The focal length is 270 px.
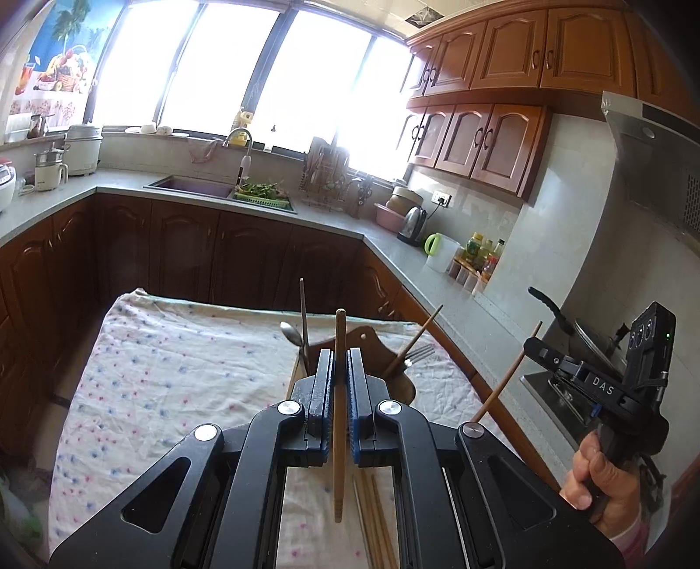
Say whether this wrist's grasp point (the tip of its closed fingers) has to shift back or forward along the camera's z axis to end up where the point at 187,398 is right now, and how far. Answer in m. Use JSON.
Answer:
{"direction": "forward", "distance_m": 0.200}

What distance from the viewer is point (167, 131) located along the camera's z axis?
1294mm

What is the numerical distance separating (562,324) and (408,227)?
41.90 inches

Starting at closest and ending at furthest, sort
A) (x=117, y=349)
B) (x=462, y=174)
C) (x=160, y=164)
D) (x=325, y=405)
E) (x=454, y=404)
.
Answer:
(x=325, y=405), (x=117, y=349), (x=454, y=404), (x=462, y=174), (x=160, y=164)

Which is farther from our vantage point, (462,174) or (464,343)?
(462,174)

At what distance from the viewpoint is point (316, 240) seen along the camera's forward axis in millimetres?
1308

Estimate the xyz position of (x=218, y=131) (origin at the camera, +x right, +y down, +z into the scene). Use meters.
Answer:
(-0.814, -1.071, 1.507)

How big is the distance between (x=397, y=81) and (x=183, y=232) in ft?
5.758

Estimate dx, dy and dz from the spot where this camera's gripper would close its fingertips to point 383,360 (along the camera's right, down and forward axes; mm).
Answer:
(62, 62, 218)

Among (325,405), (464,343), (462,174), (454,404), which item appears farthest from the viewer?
(462,174)

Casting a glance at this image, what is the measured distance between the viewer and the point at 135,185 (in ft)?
3.215

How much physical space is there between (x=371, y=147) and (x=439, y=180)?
1.866ft

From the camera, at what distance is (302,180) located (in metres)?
1.505

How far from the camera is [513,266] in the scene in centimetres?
85.4

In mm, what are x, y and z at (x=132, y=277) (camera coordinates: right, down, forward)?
(-1065, -50, 1117)

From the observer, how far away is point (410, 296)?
927 mm

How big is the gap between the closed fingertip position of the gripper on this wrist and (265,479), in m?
0.083

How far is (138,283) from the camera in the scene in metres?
1.144

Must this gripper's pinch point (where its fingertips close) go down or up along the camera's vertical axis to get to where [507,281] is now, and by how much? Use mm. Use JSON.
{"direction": "up", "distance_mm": 56}

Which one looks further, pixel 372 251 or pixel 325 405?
pixel 372 251

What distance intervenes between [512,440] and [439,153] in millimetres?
1343

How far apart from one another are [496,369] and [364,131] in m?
1.816

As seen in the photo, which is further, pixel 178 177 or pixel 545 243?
pixel 178 177

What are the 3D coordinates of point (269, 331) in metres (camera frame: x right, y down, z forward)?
(-0.136, 0.091, 0.533)

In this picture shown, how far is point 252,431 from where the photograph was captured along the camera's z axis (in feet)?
0.220

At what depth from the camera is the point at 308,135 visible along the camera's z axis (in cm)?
168.0

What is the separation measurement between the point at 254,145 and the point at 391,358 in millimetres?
1654
